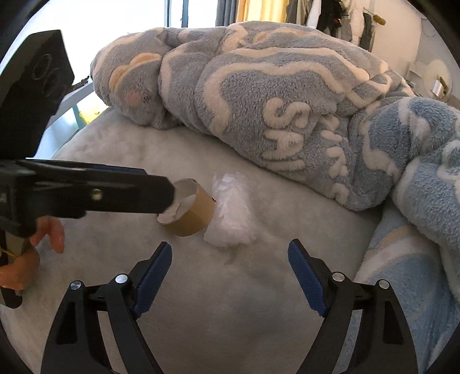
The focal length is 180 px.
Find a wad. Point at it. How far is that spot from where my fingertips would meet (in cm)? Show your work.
Where the fingertips would meet: at (230, 242), depth ≈ 12.9 cm
Wad: at (231, 213), depth ≈ 13.1 cm
Ahead = object depth - fingertip depth = 13.1 - 12.9 = 0.2 cm
Right of the fingertips ≈ 0.1 cm
Down from the fingertips ≈ -2.2 cm
Straight-line distance = √(ahead² + right² + down²) = √(0.2² + 0.1² + (-2.2)²) = 2.2 cm
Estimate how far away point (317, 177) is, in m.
0.180
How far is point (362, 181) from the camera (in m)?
0.161
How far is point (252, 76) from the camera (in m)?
0.153
